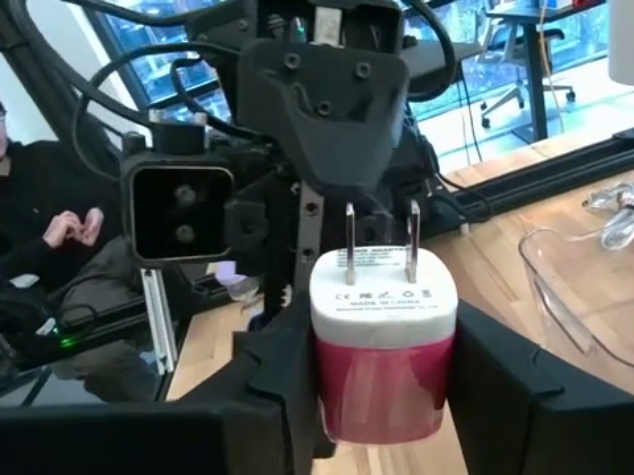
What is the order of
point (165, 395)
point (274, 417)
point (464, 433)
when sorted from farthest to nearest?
point (165, 395)
point (464, 433)
point (274, 417)

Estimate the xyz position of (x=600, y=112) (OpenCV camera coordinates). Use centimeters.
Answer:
(169.9, -74.9, 243.2)

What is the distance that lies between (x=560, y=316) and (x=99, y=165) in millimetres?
543

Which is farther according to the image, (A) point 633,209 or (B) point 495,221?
(B) point 495,221

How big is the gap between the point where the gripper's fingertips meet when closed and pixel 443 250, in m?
0.480

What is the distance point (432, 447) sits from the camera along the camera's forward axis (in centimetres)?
34.0

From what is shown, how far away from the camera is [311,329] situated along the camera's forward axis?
8.7 centimetres

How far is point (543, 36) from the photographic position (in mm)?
2246

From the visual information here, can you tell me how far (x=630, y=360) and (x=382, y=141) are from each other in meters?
0.336

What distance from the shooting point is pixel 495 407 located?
0.070 meters

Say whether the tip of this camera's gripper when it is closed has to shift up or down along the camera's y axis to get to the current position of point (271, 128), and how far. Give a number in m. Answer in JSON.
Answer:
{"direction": "up", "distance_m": 0.056}

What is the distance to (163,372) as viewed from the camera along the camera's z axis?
552 millimetres

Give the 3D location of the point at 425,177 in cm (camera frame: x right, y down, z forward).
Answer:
(14.8, -8.1, 56.6)

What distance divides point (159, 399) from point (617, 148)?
28.09 inches

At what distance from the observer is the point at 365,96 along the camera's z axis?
5.92 inches

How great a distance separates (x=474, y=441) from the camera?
79mm

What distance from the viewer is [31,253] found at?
1.325 meters

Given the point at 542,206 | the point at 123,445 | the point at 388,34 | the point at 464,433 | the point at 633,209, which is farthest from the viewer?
the point at 542,206

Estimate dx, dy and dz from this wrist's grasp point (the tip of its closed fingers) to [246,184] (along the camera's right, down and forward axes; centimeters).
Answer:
(-4.9, -4.3, 8.7)

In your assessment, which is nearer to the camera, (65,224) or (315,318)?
(315,318)

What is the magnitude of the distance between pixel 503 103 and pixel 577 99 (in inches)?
18.29

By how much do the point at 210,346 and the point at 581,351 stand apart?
0.425 meters

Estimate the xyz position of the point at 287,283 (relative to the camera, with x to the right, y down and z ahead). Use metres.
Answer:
(-0.013, 0.021, 0.197)

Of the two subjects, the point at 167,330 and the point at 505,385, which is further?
the point at 167,330

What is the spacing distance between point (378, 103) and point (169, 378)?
49.1 cm

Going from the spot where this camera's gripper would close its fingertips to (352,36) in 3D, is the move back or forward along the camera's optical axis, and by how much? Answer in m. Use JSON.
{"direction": "forward", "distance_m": 0.052}

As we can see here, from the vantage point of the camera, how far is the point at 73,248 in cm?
140.4
